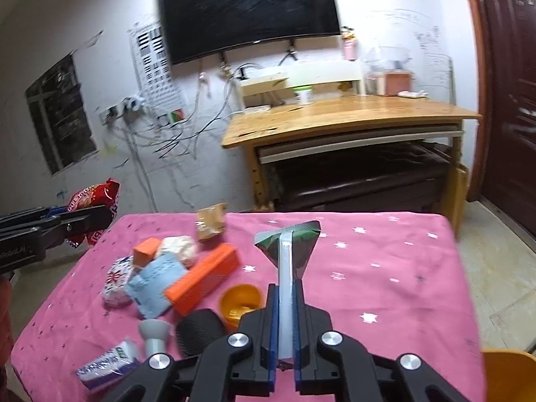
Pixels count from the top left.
How far is it from the orange box at (210, 271) over to the blue packet at (146, 288)? In centimetres, please. Leave out the unit.

7.6

The orange box at (210, 271) width? In centimetres, please. Leave out the unit.

3.2

So how far away from us is the orange box at (210, 271) in this picture? In centimetres, please. Leave out the unit.

24.7

